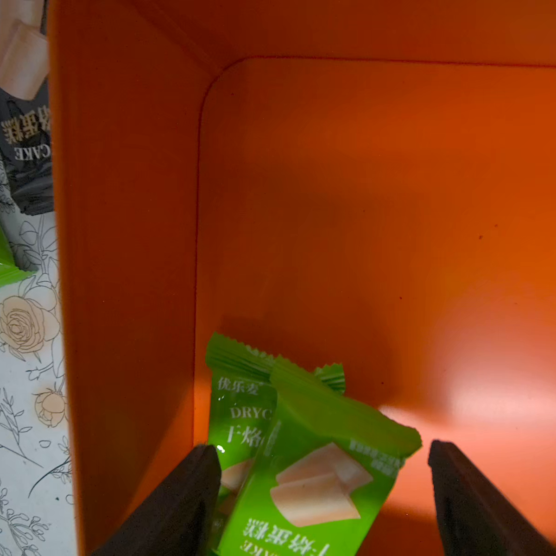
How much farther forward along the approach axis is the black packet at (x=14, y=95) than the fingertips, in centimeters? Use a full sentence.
The gripper's remaining advance to be level with the black packet at (x=14, y=95) is 6.6 centimeters.

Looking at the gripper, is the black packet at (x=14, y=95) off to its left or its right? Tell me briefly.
The black packet at (x=14, y=95) lies to the gripper's left.

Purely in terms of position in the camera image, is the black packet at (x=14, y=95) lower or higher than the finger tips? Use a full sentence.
The black packet at (x=14, y=95) is higher in the camera image.

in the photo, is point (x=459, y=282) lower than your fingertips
No.

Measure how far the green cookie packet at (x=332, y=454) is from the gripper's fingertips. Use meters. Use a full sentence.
The gap from the gripper tips to the green cookie packet at (x=332, y=454) is around 0.006 meters.

